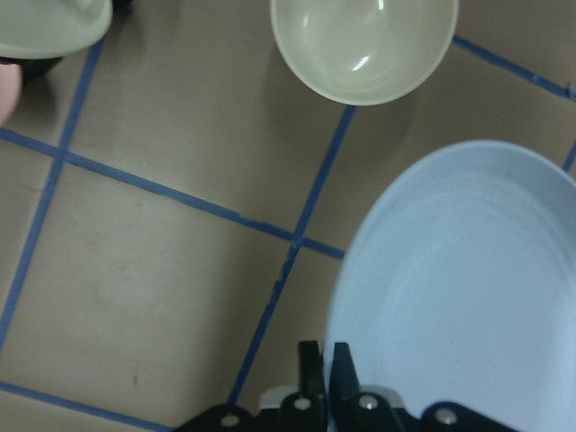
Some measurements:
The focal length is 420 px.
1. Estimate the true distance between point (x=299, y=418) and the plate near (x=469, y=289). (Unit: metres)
0.146m.
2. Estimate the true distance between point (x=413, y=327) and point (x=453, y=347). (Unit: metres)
0.026m.
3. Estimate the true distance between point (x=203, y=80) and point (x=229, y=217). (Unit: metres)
0.132m.
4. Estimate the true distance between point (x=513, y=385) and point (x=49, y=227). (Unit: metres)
0.400m.
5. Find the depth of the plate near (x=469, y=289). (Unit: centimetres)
22.0cm.
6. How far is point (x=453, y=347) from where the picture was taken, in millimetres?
216mm.
